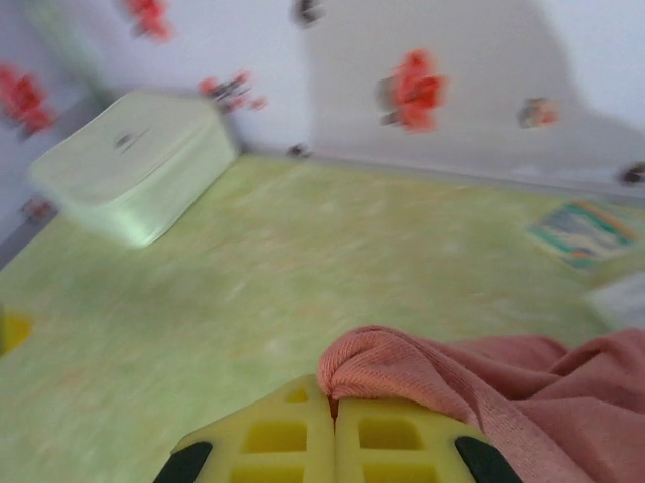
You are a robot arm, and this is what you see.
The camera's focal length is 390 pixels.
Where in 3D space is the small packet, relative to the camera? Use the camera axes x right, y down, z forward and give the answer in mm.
(306, -8, 461)
